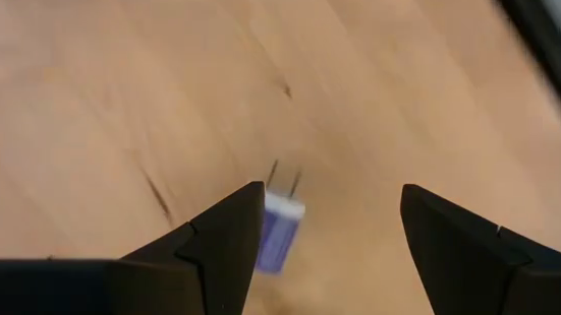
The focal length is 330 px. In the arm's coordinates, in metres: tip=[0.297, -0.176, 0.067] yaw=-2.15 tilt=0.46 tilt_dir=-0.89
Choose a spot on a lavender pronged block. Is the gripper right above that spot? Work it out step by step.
Lavender pronged block: pixel (276, 236)
Where the gripper would land: (300, 185)
Offset right in the picture ≈ -0.016 m
Offset up in the picture ≈ -0.021 m
Picture right, in the arm's axes = (cos(yaw), sin(yaw)) = (cos(-2.15), sin(-2.15)) = (-0.547, -0.837)
Picture up, in the arm's axes = (-sin(yaw), cos(yaw)) = (0.837, -0.547)
Move = offset right × picture right + offset up × picture up = -0.016 × (-0.547, -0.837) + (-0.021) × (0.837, -0.547) = (-0.009, 0.025) m
Target = tip + move = (0.297, -0.176) + (-0.009, 0.025) = (0.288, -0.151) m
Length of the move = √((-0.009)² + 0.025²) = 0.027 m
Lined up (within 0.02 m)? 0.027 ≥ 0.02, so no
